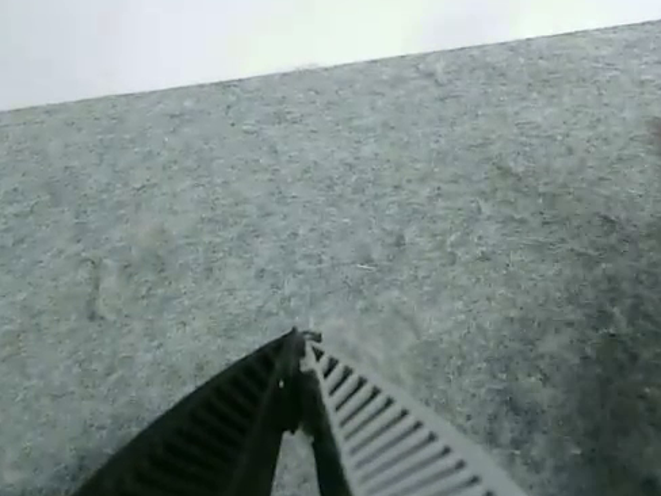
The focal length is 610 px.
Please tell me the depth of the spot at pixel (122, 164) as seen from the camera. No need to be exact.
37 cm.
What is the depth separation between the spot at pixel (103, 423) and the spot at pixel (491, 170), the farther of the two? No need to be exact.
10 cm.
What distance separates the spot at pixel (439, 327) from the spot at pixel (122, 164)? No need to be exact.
22 cm.
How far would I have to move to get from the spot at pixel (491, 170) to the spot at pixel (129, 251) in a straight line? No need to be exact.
19 cm.
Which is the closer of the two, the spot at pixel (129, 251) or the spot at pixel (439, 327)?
The spot at pixel (439, 327).
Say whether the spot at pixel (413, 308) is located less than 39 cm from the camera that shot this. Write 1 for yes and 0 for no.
1
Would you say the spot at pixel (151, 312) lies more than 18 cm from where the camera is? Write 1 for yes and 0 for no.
1
